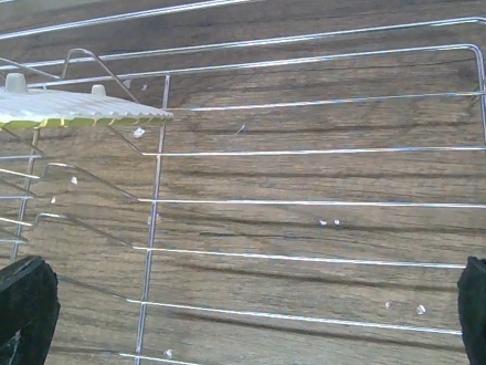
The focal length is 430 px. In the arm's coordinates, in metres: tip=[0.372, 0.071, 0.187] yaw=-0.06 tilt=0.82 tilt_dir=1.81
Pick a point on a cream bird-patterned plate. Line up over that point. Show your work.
Cream bird-patterned plate: pixel (13, 106)
Where the gripper would land: (346, 281)
Offset right in the image ≈ -0.105 m
Offset up in the image ≈ 0.063 m
Image right, in the arm's axes = (cos(yaw), sin(yaw)) = (cos(-0.06), sin(-0.06)) = (0.998, -0.060)
Image up, in the arm's axes = (-sin(yaw), cos(yaw)) = (0.060, 0.998)
Move = offset right · image right + offset up · image up = -0.105 · (0.998, -0.060) + 0.063 · (0.060, 0.998) = (-0.101, 0.069) m
Target = tip + move = (0.372, 0.071) + (-0.101, 0.069) = (0.271, 0.140) m
Length of the move = √((-0.101)² + 0.069²) = 0.122 m
Already lined up (within 0.02 m)? 0.122 ≥ 0.02, so no
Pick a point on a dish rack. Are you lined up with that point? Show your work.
Dish rack: pixel (271, 241)
Where the gripper would land: (346, 281)
Offset right in the image ≈ -0.045 m
Offset up in the image ≈ 0.023 m
Image right, in the arm's axes = (cos(yaw), sin(yaw)) = (cos(-0.06), sin(-0.06)) = (0.998, -0.060)
Image up, in the arm's axes = (-sin(yaw), cos(yaw)) = (0.060, 0.998)
Move = offset right · image right + offset up · image up = -0.045 · (0.998, -0.060) + 0.023 · (0.060, 0.998) = (-0.044, 0.026) m
Target = tip + move = (0.372, 0.071) + (-0.044, 0.026) = (0.328, 0.097) m
Length of the move = √((-0.044)² + 0.026²) = 0.051 m
Lined up (within 0.02 m)? 0.051 ≥ 0.02, so no
